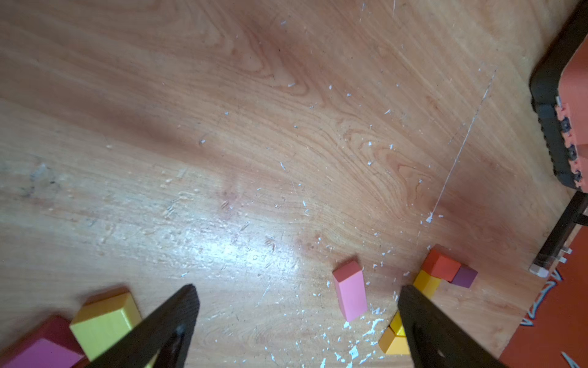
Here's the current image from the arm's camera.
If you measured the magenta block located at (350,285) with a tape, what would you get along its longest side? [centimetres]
About 6.2 centimetres
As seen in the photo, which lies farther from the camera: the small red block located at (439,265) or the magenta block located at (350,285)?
The small red block
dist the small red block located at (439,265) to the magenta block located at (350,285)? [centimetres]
About 14.4 centimetres
